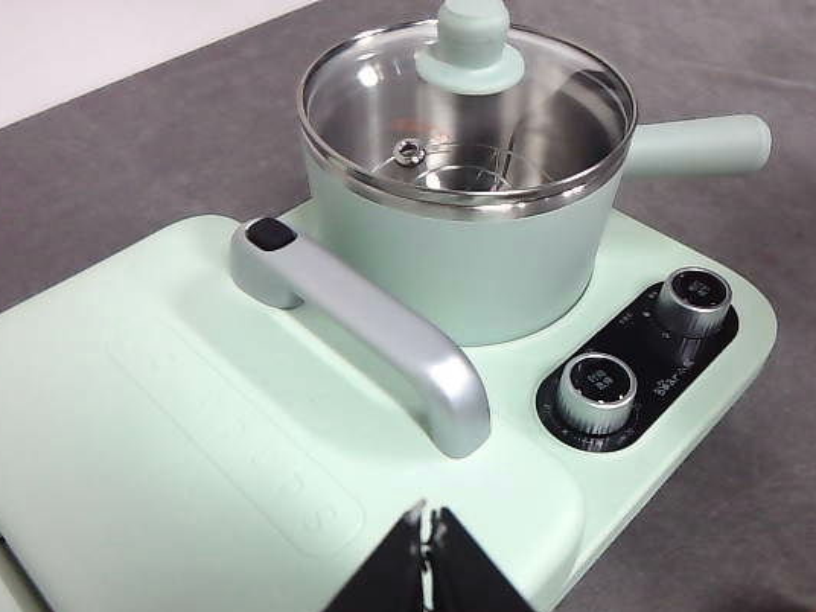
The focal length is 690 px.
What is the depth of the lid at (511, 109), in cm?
32.2
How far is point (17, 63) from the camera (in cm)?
55.8
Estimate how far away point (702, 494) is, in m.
0.359
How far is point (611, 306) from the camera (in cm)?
36.5
